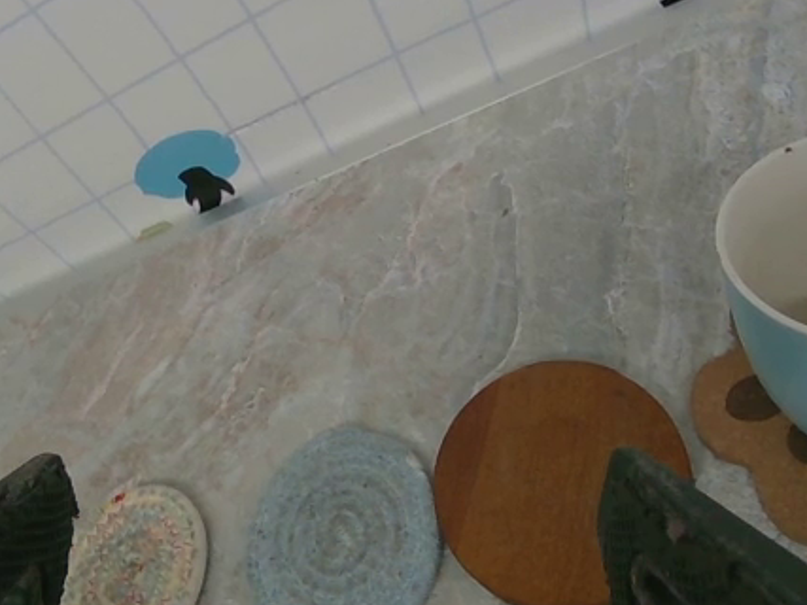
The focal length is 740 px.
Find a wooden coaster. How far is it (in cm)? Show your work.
Location: (541, 486)
Opposite edges: (486, 588), (618, 372)
Size in the image = √((618 − 486)² + (588 − 372)²) = 253 px
Actual size ≈ 10.9 cm
Depth = focal length × actual size ÷ size in the image = 740 × 10.9 ÷ 253 = 31.9 cm
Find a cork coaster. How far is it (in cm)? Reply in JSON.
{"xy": [766, 467], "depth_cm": 28.4}
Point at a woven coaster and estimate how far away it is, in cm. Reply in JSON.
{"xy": [137, 577], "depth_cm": 39.0}
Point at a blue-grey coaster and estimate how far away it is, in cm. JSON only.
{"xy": [341, 539], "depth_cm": 34.8}
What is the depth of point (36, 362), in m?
0.569
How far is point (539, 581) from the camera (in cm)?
29.2
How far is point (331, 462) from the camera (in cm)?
38.0
